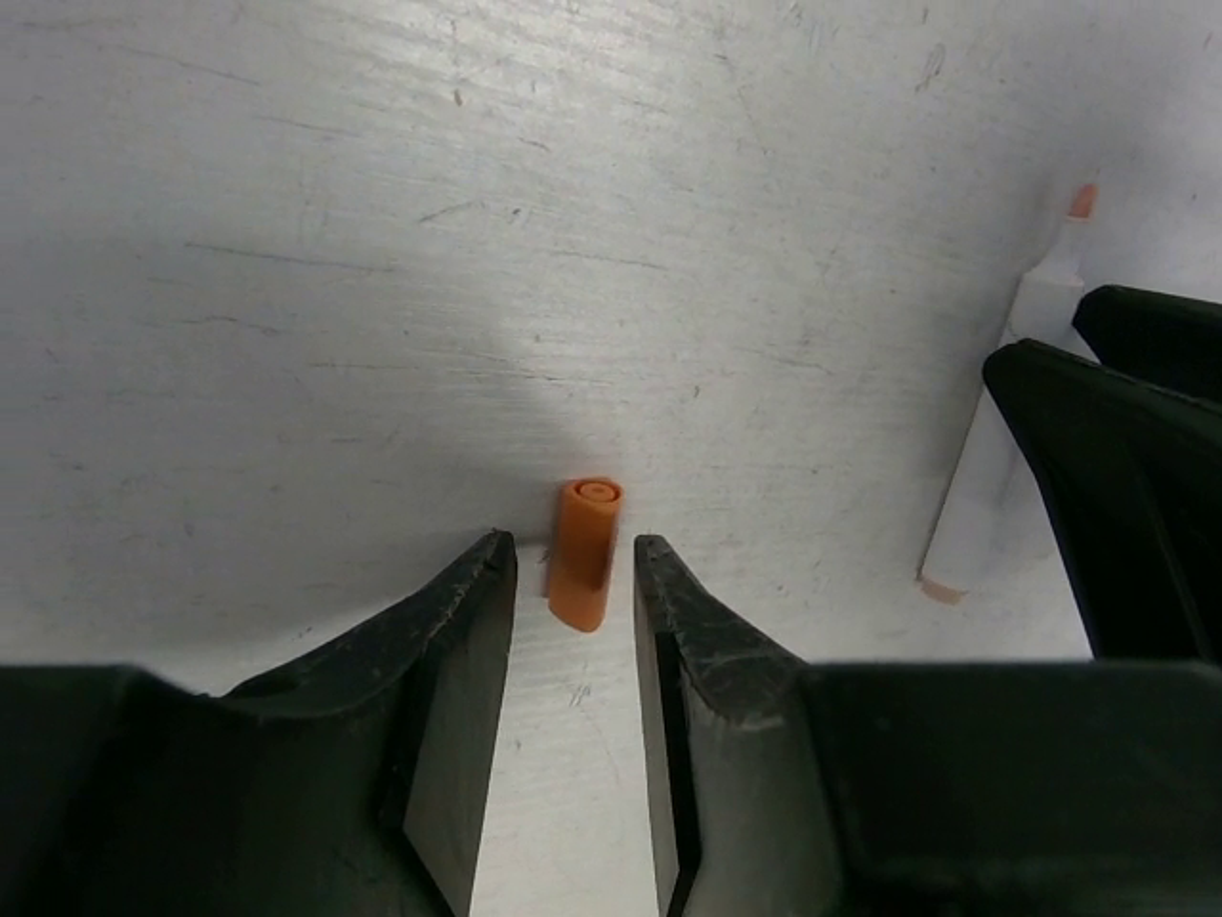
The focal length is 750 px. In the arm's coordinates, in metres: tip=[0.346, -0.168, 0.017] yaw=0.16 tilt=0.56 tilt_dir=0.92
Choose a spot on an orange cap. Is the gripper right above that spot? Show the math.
Orange cap: at (579, 574)
Going straight down, the gripper lands at: (569, 550)
Gap right in the picture ≈ 0.001 m
Gap up in the picture ≈ -0.005 m
Picture right, in the arm's axes = (cos(yaw), sin(yaw)) = (cos(0.16), sin(0.16)) = (0.987, 0.159)
Picture up, in the arm's axes = (-sin(yaw), cos(yaw)) = (-0.159, 0.987)
Move = gap right * picture right + gap up * picture up = 0.001 * (0.987, 0.159) + (-0.005) * (-0.159, 0.987) = (0.002, -0.005) m
New position = tip + move = (0.346, -0.168) + (0.002, -0.005) = (0.348, -0.173) m
Distance to move = sqrt(0.002^2 + (-0.005)^2) = 0.005 m
Lined up (within 0.02 m)? 0.005 < 0.02, so yes
